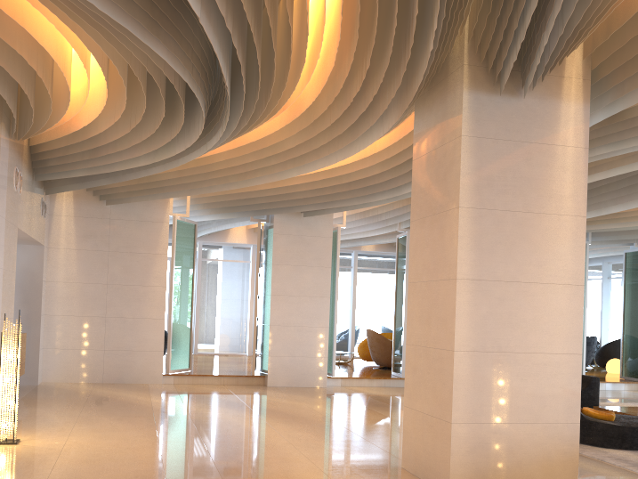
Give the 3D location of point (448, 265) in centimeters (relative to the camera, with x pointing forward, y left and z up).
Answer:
(700, -116, -23)

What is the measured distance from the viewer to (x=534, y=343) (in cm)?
693

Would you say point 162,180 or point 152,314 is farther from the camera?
point 152,314

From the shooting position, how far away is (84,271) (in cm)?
1560

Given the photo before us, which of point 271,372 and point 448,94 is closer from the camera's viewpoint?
point 448,94

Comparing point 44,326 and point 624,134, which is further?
point 44,326

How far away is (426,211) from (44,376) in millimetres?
10343

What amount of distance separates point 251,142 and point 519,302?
580 cm

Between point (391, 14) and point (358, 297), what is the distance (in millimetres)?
18207

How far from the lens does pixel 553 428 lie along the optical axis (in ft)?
22.7

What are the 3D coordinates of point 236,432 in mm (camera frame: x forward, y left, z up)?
(9800, 1041, -2420)

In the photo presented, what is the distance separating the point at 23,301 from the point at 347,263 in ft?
38.2

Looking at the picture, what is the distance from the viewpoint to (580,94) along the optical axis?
7.23m

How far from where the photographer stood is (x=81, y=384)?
15.1 meters

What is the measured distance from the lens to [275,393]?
14758mm

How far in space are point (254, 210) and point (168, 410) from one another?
5.90 metres

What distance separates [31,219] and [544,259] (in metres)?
8.97

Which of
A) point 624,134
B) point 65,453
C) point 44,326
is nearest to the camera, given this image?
point 65,453

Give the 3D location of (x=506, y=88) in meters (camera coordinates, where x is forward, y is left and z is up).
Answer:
(7.06, -1.66, 1.33)

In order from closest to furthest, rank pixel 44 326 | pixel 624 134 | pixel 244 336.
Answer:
1. pixel 624 134
2. pixel 44 326
3. pixel 244 336

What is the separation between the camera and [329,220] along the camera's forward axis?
16525mm

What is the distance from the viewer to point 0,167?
9936 mm

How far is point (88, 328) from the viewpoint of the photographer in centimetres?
1553
